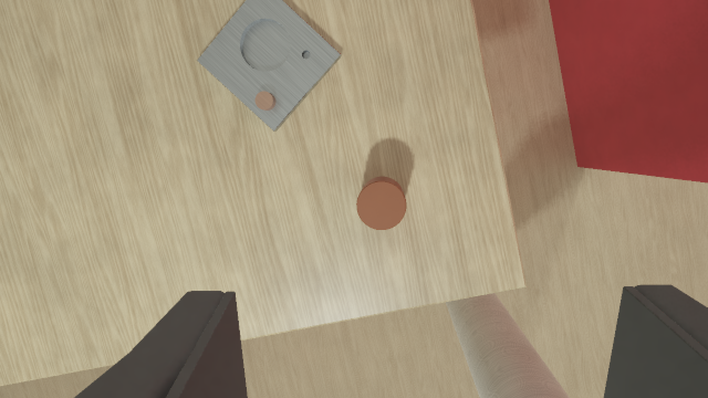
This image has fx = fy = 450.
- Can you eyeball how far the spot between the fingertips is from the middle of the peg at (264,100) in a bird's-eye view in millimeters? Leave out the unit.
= 126
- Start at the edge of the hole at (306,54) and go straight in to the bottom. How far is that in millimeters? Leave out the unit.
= 7
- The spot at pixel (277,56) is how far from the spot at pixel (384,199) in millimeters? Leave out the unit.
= 151
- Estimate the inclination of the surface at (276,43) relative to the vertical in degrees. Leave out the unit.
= 90
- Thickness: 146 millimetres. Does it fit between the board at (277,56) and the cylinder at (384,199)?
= No
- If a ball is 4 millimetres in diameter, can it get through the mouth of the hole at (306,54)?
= Yes
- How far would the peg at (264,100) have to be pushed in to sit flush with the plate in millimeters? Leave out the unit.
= 9
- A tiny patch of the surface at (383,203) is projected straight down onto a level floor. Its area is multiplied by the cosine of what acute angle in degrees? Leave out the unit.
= 0
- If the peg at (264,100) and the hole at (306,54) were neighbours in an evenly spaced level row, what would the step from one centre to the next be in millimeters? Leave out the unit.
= 49
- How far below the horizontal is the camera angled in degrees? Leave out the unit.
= 82
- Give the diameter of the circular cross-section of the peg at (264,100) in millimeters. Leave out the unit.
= 15
